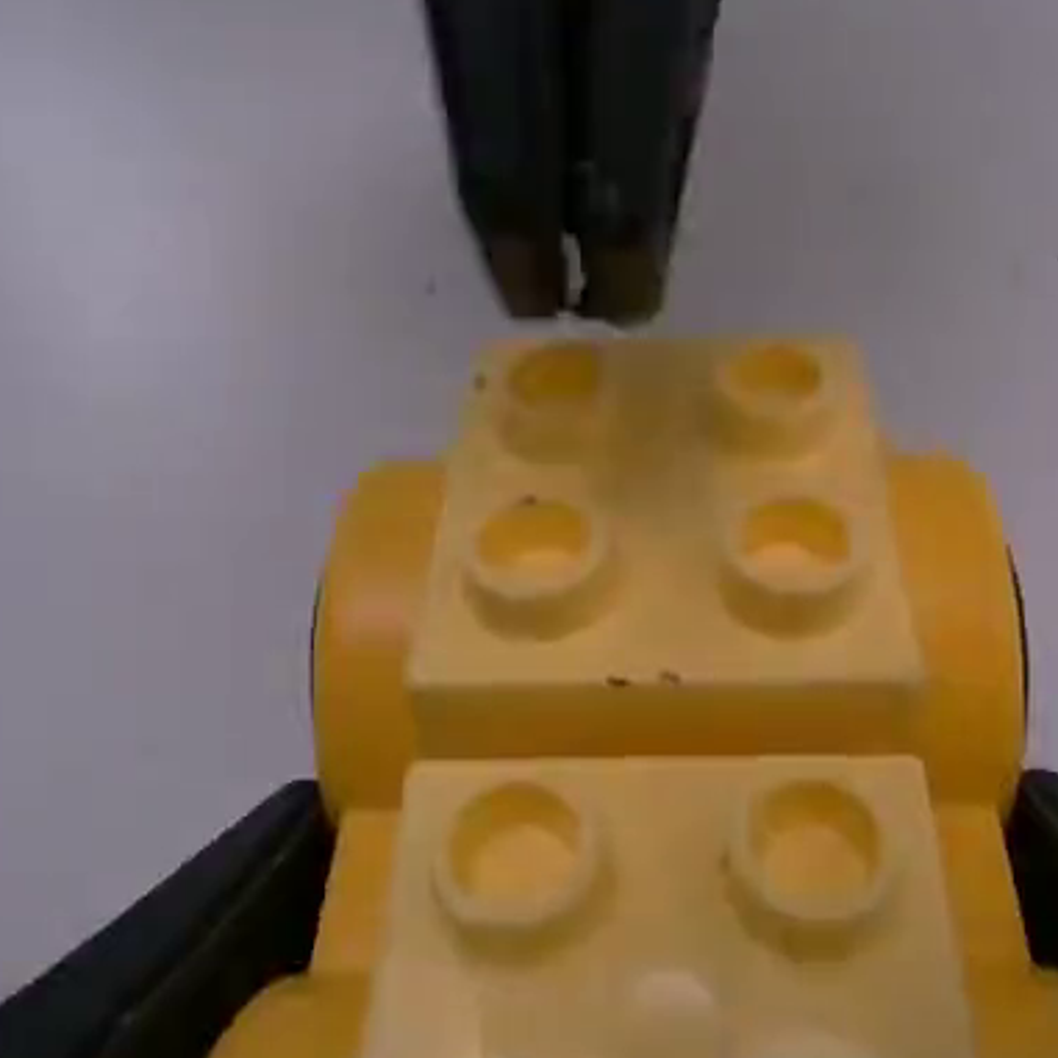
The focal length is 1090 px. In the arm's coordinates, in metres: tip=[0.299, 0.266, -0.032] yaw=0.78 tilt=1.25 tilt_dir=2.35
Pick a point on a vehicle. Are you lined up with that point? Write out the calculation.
Vehicle: at (670, 665)
Where the gripper would land, going straight down: (680, 839)
Offset right in the image ≈ -0.001 m
Offset up in the image ≈ -0.002 m
Image right, in the arm's axes = (cos(yaw), sin(yaw)) = (cos(0.78), sin(0.78)) = (0.711, 0.703)
Image up, in the arm's axes = (-sin(yaw), cos(yaw)) = (-0.703, 0.711)
Move = offset right * image right + offset up * image up = -0.001 * (0.711, 0.703) + (-0.002) * (-0.703, 0.711) = (0.001, -0.002) m
New position = tip + move = (0.299, 0.266) + (0.001, -0.002) = (0.300, 0.264) m
Distance to move = sqrt(0.001^2 + (-0.002)^2) = 0.002 m
Lined up (within 0.02 m)? 0.002 < 0.02, so yes
